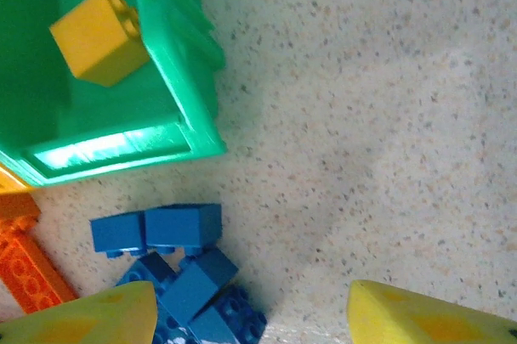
Which side of the green container at (59, 128) do I nudge, right or left, so it ends up farther from the middle of the image?
Right
Which is safer from a crop that removes the top part of the photo, the orange brick at (22, 267) or the yellow brick at (98, 36)?
The orange brick
Going to the orange brick at (22, 267) and then back again, does the gripper move leftward first, in the camera's view?
Yes
